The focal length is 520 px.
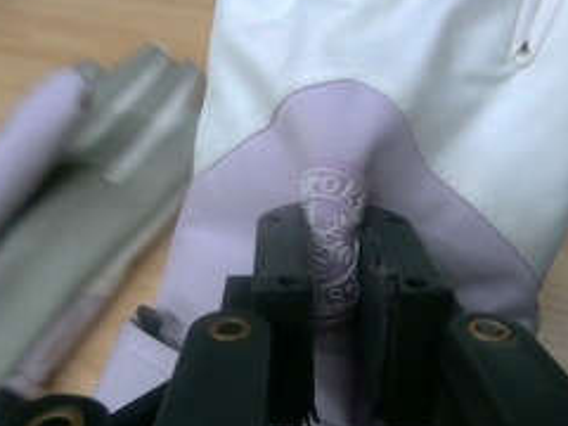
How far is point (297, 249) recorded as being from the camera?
0.087 m

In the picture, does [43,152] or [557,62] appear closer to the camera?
[557,62]

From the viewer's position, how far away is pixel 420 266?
0.081m

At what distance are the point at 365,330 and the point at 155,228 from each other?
144 mm

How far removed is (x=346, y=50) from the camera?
107 mm

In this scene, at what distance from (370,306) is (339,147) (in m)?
0.033

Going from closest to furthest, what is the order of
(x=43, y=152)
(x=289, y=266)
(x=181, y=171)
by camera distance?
(x=289, y=266), (x=43, y=152), (x=181, y=171)

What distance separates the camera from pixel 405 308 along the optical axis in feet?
0.243

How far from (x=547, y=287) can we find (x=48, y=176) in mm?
203

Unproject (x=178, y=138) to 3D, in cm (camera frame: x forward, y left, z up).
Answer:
(23.7, 4.9, 3.4)

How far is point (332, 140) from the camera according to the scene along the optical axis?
0.102 metres

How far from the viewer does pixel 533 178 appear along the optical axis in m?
0.108

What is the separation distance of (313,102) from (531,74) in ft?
0.160

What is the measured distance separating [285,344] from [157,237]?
0.526 feet

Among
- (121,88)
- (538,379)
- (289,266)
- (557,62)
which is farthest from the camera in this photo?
(121,88)

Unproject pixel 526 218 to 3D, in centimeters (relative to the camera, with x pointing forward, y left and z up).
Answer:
(10.7, -5.1, -0.1)

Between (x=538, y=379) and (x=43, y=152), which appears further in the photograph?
(x=43, y=152)

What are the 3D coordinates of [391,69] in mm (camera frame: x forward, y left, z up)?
(103, -21, 28)

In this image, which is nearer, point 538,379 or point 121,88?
point 538,379

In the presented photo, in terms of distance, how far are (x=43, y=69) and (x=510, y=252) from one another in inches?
12.06

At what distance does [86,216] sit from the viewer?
8.20 inches

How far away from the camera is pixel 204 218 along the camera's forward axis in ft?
0.419

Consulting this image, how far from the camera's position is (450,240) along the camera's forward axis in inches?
4.36
